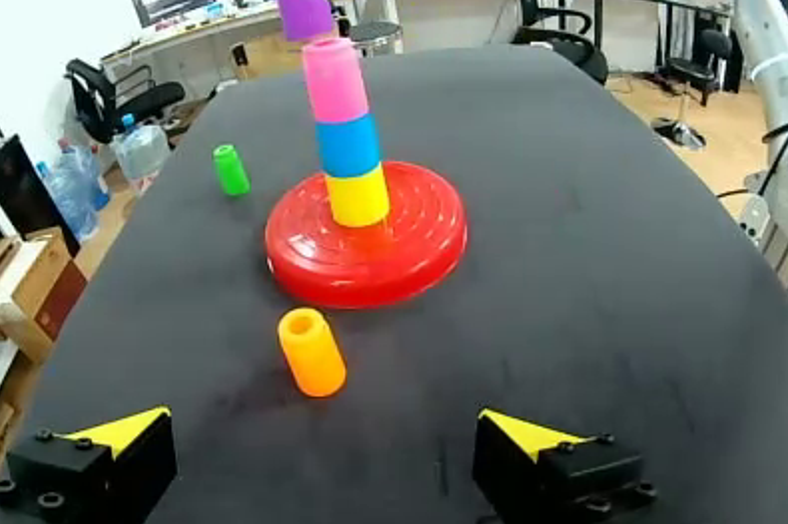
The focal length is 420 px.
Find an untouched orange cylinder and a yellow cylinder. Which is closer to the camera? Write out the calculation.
Untouched orange cylinder: at (306, 341), depth ≈ 22.7 cm
Yellow cylinder: at (360, 198), depth ≈ 32.3 cm
Compare the depths: 22.7 < 32.3
Answer: untouched orange cylinder
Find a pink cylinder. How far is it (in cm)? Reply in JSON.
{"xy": [334, 66], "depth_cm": 26.0}
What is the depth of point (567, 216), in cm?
34.4
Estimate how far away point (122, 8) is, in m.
2.498
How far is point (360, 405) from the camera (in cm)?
24.8
